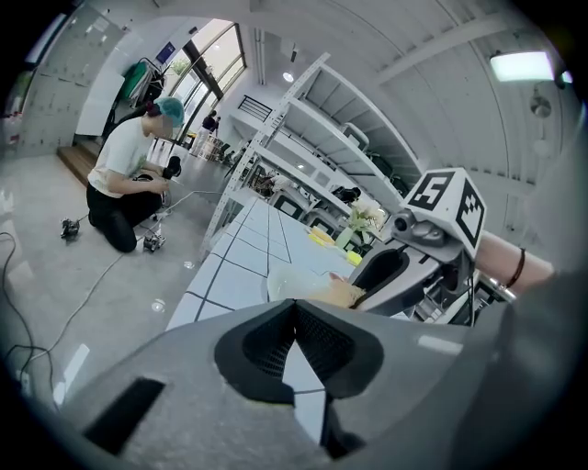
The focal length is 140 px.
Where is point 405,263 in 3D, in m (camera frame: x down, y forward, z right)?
(0.033, 0.119, 0.116)

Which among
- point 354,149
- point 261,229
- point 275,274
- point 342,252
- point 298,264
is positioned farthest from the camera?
point 354,149

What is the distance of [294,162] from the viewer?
6480 mm

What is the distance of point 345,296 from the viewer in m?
0.13

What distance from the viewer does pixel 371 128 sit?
3.456 ft

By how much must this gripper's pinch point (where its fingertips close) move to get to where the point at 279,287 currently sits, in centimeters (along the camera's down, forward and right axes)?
(2.1, 6.8, -2.8)

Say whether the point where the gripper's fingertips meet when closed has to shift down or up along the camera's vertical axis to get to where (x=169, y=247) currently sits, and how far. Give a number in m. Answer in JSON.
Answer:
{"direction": "down", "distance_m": 0.073}

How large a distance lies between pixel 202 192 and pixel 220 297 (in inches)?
74.57

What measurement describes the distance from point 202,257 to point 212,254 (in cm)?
111.7

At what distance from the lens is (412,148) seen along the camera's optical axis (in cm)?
169.4

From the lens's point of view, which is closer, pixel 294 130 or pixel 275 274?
pixel 275 274

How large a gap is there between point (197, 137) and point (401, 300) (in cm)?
543.1

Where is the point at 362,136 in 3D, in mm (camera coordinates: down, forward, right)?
(-842, 991, 592)

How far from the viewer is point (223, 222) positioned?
4.588 feet

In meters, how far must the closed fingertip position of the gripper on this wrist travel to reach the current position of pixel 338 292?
0.05

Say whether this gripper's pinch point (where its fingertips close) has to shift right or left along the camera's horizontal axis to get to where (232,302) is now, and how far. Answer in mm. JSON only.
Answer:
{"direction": "left", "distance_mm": 70}

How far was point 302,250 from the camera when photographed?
1.252ft

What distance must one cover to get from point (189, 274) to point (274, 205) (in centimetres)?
87.9

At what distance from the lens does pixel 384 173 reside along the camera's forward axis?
1.12 metres

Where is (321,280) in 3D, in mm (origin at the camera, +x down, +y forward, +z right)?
(94, 259, 52)

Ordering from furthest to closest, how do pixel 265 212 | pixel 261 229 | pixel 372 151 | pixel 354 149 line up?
pixel 372 151, pixel 354 149, pixel 265 212, pixel 261 229

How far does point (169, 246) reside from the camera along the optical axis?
0.95 meters

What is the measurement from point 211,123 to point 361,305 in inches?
215.95

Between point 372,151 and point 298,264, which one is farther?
point 372,151

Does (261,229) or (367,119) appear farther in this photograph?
(367,119)

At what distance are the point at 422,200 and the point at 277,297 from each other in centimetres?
20.2

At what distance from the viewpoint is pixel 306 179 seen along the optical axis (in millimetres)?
965
